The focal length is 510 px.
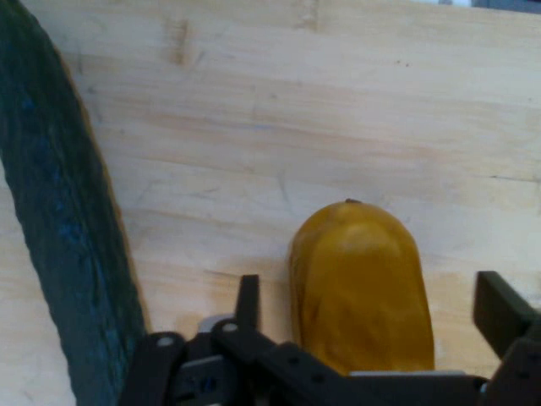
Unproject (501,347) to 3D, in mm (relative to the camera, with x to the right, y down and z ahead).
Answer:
(67, 42, 151)

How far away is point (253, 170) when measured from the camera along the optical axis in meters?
0.253

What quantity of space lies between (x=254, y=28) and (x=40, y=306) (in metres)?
0.174

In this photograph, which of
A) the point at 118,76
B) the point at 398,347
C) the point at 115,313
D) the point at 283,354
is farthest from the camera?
the point at 118,76

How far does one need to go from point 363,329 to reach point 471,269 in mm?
83

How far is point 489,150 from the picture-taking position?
242 mm

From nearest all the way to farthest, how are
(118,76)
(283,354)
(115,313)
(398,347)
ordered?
(283,354) < (398,347) < (115,313) < (118,76)

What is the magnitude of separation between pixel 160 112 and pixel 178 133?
0.047ft

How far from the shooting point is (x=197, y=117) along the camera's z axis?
0.258 meters

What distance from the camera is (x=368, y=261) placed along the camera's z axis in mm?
185

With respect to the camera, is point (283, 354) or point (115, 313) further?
point (115, 313)

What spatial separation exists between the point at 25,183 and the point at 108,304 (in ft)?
0.210

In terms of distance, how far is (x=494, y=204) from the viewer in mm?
239

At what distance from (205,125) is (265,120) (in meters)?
0.030

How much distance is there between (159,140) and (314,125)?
0.079m

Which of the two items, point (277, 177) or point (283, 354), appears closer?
point (283, 354)

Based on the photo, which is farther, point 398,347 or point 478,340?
point 478,340

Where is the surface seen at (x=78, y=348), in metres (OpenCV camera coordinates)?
(-0.080, 0.061, 0.214)

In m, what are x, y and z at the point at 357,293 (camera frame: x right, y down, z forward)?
(0.031, 0.032, 0.183)

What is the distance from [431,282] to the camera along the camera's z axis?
0.238 m

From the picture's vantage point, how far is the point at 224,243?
0.818 ft

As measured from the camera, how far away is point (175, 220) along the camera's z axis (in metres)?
0.253

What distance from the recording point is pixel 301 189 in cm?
24.9
